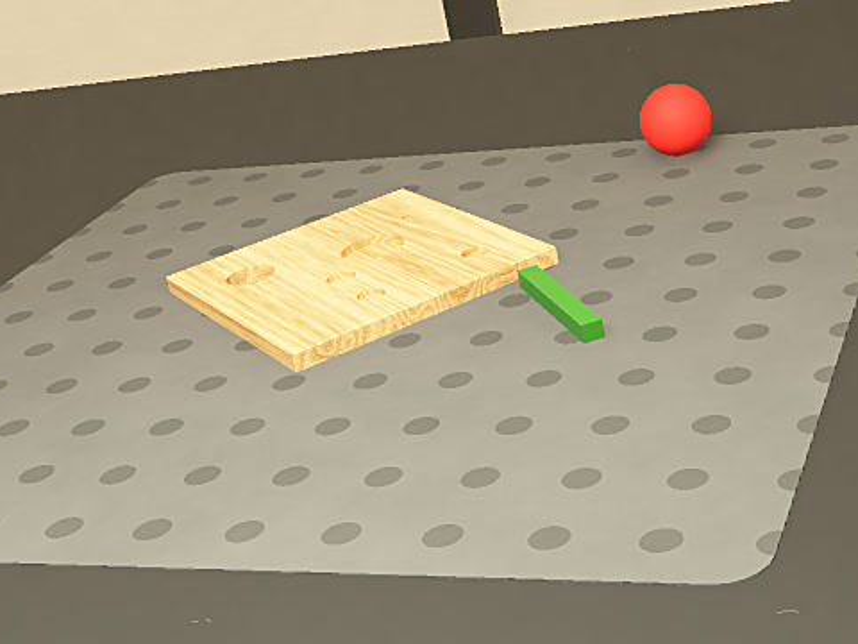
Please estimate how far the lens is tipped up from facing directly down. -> About 67°
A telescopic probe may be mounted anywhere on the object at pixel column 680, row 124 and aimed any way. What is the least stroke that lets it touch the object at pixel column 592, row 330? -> About 15.5 centimeters
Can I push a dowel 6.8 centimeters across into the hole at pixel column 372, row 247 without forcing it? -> No
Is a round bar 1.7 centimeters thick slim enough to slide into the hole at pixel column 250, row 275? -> Yes
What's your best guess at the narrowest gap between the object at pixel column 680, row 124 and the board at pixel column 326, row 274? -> About 11.5 centimeters
